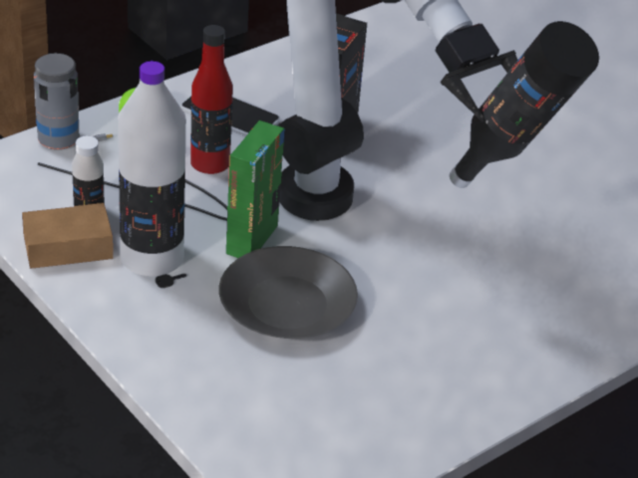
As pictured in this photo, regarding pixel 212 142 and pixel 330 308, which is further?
pixel 212 142

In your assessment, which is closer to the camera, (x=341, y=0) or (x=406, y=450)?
(x=406, y=450)

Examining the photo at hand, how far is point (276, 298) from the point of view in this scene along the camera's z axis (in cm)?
213.9

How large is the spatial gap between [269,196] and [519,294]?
371 millimetres

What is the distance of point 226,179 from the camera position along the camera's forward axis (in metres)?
2.339

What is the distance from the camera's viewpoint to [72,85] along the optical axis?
7.553 ft

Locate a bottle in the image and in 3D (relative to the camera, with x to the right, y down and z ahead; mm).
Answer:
(88, 173), at (-319, -90, 2190)

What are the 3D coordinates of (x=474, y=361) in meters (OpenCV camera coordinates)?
(0.203, 0.161, 2.075)

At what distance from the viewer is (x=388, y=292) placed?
217.0 cm

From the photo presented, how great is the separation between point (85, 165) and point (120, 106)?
23.5 cm

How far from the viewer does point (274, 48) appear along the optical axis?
2.620m

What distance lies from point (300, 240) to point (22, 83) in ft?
4.912

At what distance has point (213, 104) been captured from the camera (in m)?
2.266

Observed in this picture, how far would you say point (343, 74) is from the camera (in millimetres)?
2326

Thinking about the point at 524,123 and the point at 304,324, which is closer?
the point at 524,123

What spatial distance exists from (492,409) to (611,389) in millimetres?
183

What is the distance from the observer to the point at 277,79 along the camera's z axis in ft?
8.370

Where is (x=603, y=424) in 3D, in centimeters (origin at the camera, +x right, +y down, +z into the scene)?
(56.8, 37.1, 316.1)
